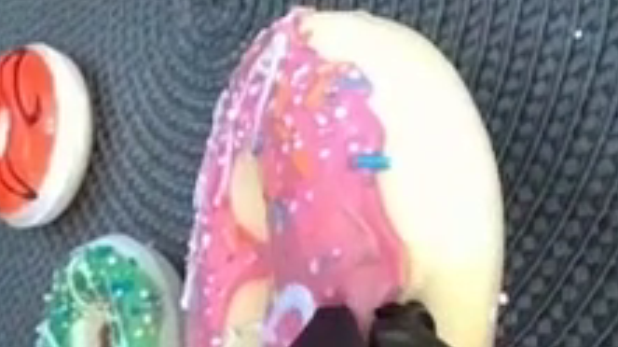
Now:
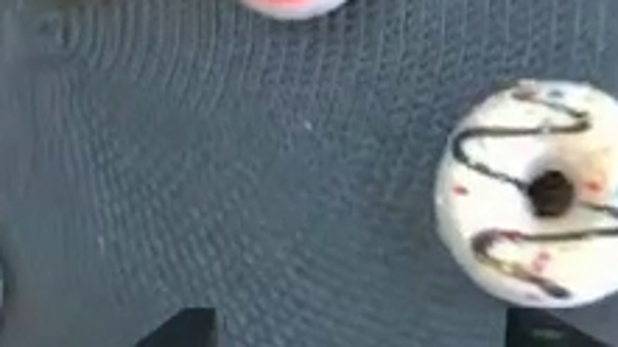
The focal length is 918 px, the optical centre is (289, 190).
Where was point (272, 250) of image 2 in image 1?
[547, 241]
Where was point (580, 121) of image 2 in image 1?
out of view
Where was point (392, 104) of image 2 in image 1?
out of view
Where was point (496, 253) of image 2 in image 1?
out of view
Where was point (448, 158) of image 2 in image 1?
out of view
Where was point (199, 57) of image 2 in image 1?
out of view
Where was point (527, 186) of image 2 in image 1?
out of view
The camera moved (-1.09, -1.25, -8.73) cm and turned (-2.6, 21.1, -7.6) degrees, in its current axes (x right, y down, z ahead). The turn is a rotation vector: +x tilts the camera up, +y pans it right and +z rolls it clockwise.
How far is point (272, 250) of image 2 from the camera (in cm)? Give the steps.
Same point in image 1: (547, 241)
Lens distortion: small
With the camera's turn undone = (547, 241) rotated by (2.6, -21.1, 7.6) degrees = (197, 208)
Disparity in x = 197 − 272 = -75 px
Pixels from centre = 197 − 289 = -92 px
Depth = (focal length × move right − pixels from centre × move ahead) / disparity = (918 × (-1.09) − (-92) × (-8.73)) / (-75) = (-1000.62 − 803.16) / (-75) = -1803.78 / (-75) = 24.1 cm
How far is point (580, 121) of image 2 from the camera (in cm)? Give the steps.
Same point in image 1: out of view, so can't triangulate
Depth ≈ 19.7 cm
